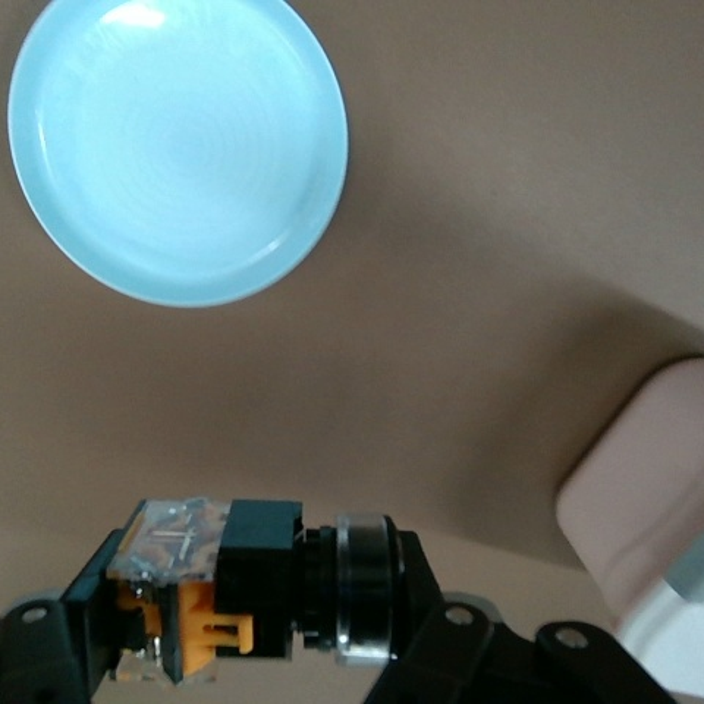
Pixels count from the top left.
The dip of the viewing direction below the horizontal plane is 60 degrees.
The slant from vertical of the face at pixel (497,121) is 90 degrees.
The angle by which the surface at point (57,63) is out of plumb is 70 degrees.
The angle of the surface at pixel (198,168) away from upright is 89 degrees.
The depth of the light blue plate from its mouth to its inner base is 1.1 centimetres.
